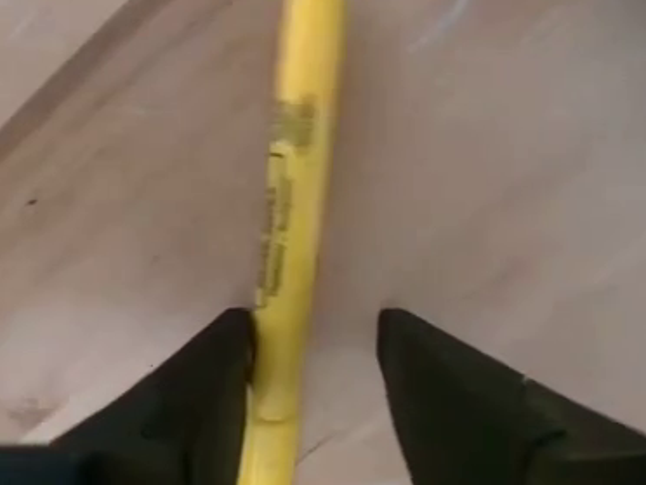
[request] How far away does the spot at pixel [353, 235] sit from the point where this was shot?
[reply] 4.1 in.
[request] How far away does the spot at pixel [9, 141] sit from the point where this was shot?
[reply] 3.7 in.
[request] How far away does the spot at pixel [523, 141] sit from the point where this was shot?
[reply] 3.9 in.
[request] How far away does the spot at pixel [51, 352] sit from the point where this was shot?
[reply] 4.2 in.
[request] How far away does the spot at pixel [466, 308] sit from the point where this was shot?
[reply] 4.3 in.
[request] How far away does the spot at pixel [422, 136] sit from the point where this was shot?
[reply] 3.9 in.
